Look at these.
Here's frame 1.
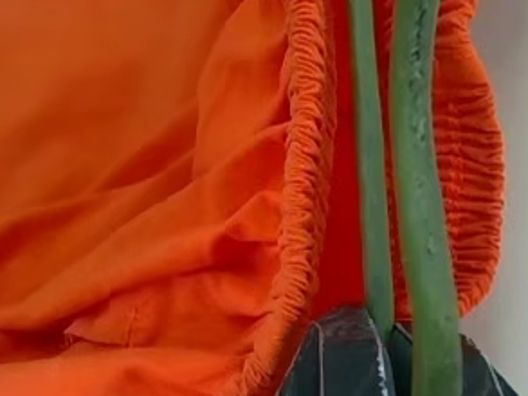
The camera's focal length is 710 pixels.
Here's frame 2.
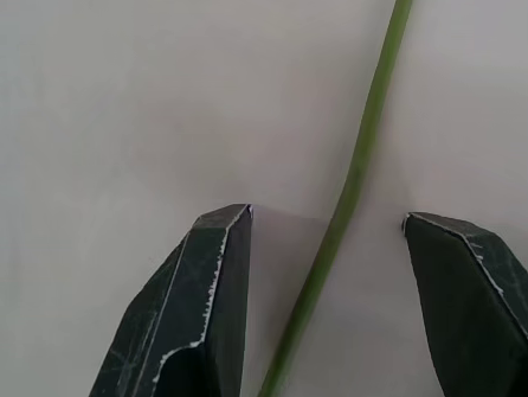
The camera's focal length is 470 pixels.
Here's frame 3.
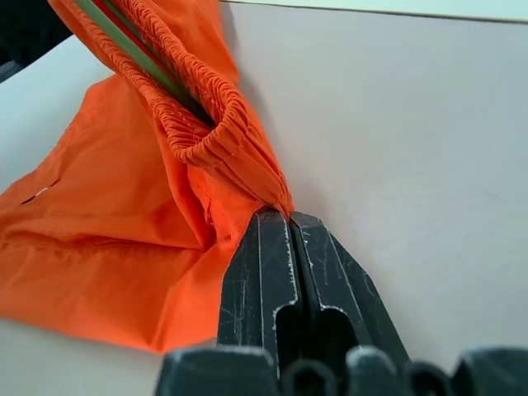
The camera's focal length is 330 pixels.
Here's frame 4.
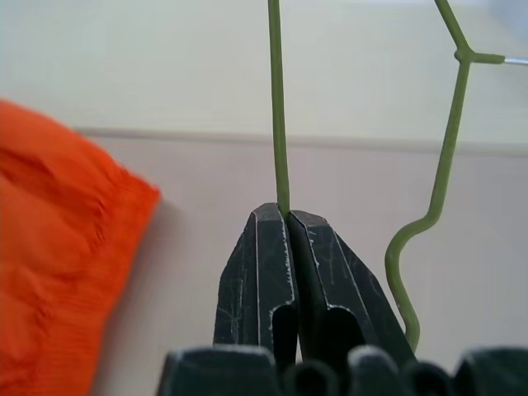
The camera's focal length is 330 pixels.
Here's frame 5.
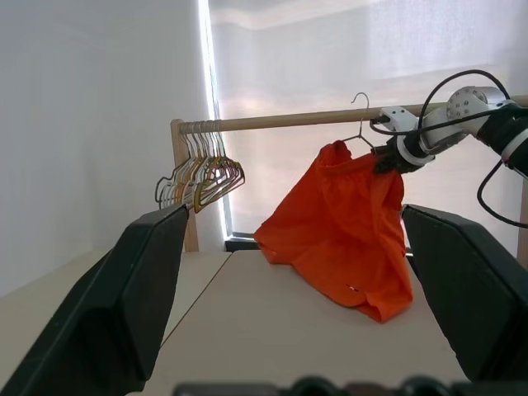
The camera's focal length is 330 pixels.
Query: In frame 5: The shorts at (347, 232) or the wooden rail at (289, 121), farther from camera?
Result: wooden rail
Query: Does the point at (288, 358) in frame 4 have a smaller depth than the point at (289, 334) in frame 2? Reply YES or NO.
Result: YES
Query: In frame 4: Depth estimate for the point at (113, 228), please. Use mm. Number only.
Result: 189
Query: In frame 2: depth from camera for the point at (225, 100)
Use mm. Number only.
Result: 114
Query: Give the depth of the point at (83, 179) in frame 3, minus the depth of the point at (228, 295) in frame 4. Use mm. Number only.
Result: 162
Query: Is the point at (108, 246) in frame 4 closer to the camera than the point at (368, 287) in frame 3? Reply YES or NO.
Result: NO
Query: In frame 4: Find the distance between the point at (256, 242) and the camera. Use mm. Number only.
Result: 72
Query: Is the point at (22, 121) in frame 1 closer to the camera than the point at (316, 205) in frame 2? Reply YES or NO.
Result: NO
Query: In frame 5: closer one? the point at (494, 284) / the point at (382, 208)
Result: point at (494, 284)
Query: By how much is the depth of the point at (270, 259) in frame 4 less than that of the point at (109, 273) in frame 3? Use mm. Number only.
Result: 101
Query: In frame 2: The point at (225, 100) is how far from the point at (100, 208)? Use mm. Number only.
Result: 41
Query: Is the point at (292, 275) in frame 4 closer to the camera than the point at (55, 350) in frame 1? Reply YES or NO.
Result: YES
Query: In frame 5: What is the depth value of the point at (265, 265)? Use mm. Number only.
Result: 688
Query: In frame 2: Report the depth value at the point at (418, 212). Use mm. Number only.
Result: 101
